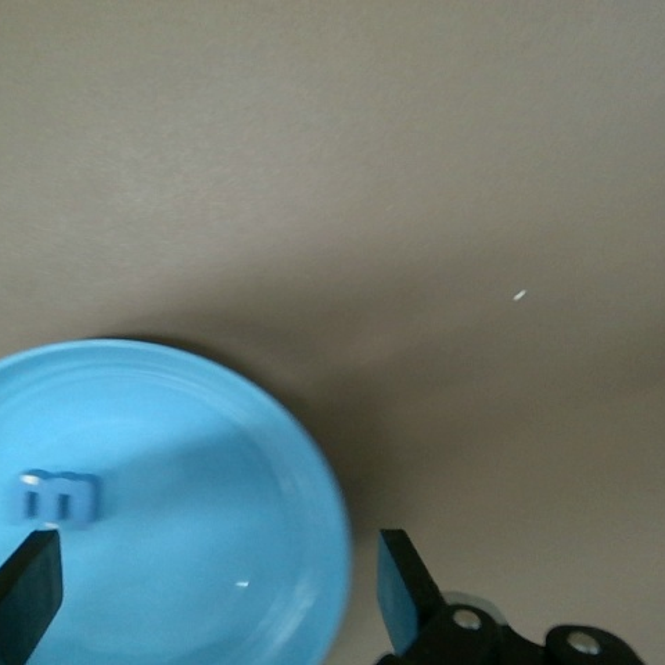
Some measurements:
Q: How far forward, along the gripper's axis, is the blue plate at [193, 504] from the tips of the jaws, in centimeters?
A: roughly 7.2 cm
Q: To get my fingers lined up with the blue plate, which way and how far do I move sideways, in centimeters?
A: left by 1.7 cm
